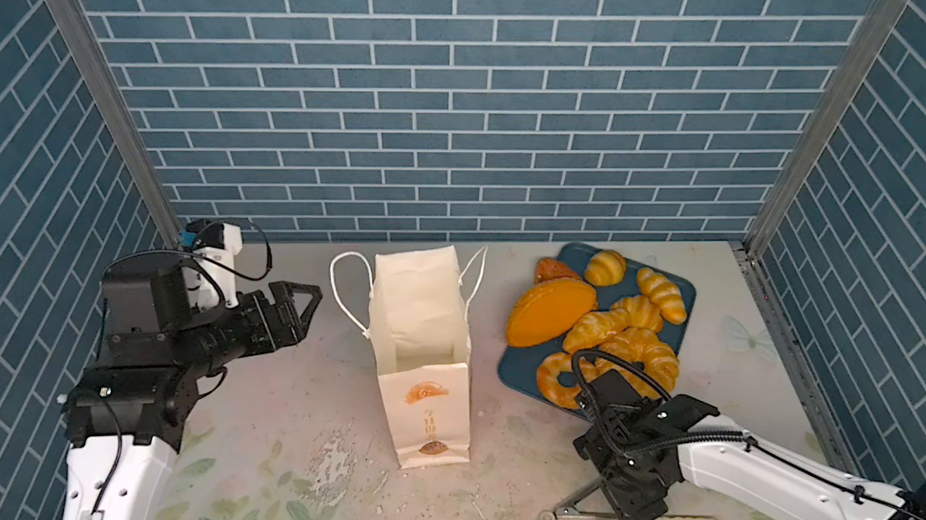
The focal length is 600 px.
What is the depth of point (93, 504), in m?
0.429
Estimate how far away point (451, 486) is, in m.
0.918
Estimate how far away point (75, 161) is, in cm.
94.6
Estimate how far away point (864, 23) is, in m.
0.926
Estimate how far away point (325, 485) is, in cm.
91.8
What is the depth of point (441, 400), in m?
0.780
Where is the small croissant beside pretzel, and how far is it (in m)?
(639, 310), 1.079 m
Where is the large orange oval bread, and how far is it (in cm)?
(544, 311), 104.9 cm
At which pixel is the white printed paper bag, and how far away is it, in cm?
(420, 308), 96.1 cm
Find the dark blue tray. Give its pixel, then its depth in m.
(648, 296), 1.115 m
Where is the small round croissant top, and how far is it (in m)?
(606, 267), 1.157 m
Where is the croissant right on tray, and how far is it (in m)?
(667, 298), 1.117 m
